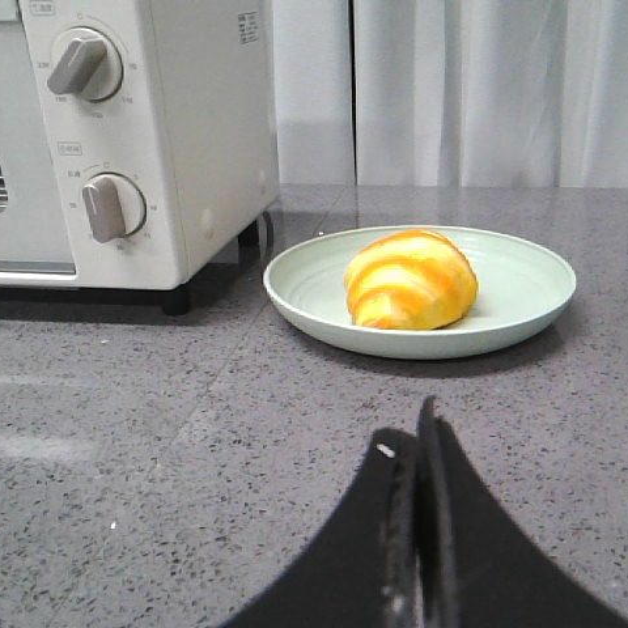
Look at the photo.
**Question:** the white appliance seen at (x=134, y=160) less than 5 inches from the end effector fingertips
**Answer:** No.

